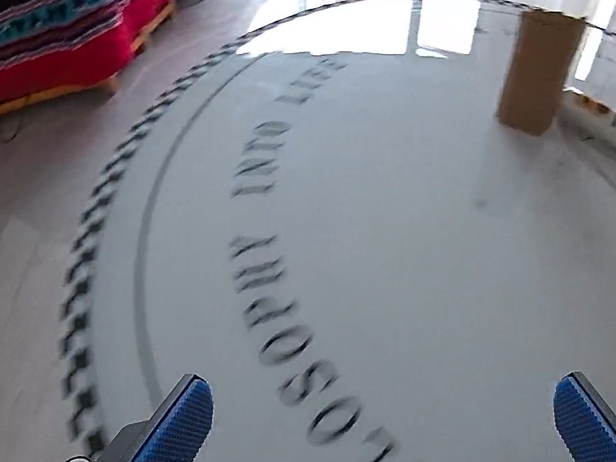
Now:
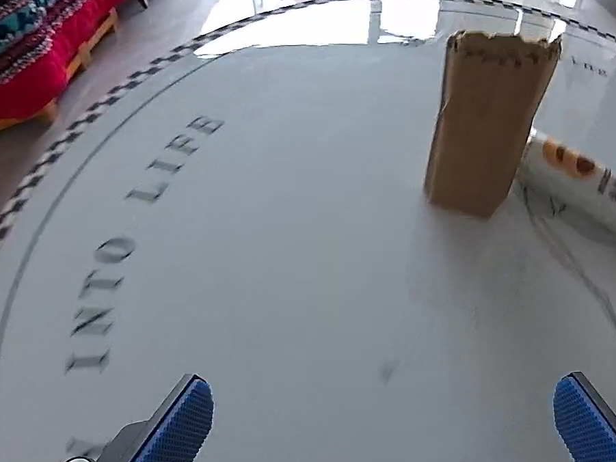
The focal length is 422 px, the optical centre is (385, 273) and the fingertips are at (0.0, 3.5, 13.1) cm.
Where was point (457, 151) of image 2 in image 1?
[517, 89]
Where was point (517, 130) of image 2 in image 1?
[557, 78]
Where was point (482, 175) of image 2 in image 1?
[535, 105]
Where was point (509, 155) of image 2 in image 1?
[551, 95]
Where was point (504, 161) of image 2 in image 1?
[548, 99]
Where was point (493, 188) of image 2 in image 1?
[542, 115]
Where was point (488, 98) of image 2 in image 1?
[541, 52]
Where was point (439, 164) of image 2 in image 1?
[508, 96]
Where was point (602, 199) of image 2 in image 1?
[615, 130]
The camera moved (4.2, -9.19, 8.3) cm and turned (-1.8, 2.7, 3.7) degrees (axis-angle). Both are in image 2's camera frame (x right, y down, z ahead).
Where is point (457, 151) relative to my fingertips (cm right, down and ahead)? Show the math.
Same point in image 1: (517, 89)
Lens distortion: too large to triangulate
Estimated depth ≈ 18.5 cm
Right of the camera ≈ 3.3 cm
Down from the camera ≈ -5.6 cm
From the fingertips = (right, down, depth) − fingertips = (3.3, -5.6, 18.5) − (0.0, 3.5, 13.1) = (3.3, -9.1, 5.4) cm
Would closing now pinch that exact spot? no
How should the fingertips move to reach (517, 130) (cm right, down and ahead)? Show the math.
Same point in image 1: (557, 78)
Lens distortion: too large to triangulate
Estimated depth ≈ 17.1 cm
Right of the camera ≈ 5.8 cm
Down from the camera ≈ -6.3 cm
From the fingertips = (right, down, depth) − fingertips = (5.8, -6.3, 17.1) − (0.0, 3.5, 13.1) = (5.8, -9.8, 4.0) cm
Would closing now pinch that exact spot? no
